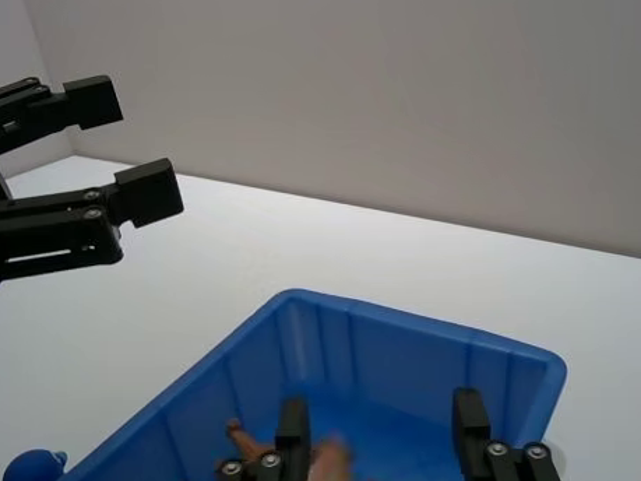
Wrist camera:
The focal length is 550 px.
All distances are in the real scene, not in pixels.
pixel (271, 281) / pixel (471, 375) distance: 244 millimetres
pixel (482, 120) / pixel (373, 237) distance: 152 millimetres
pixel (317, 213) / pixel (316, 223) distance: 24 millimetres
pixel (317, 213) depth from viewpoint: 618 millimetres
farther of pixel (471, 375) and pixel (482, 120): pixel (482, 120)
